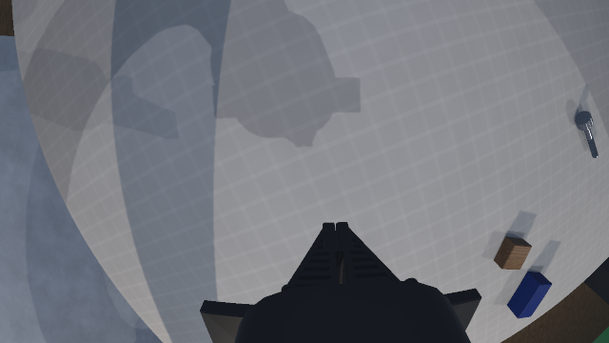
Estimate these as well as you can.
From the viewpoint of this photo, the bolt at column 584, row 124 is 177mm away.
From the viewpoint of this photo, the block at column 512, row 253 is 216mm away.
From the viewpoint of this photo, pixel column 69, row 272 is 356mm away.
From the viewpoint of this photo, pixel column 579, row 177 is 214mm away.
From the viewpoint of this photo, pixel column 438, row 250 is 236mm away.
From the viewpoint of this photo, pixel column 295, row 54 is 189mm away.
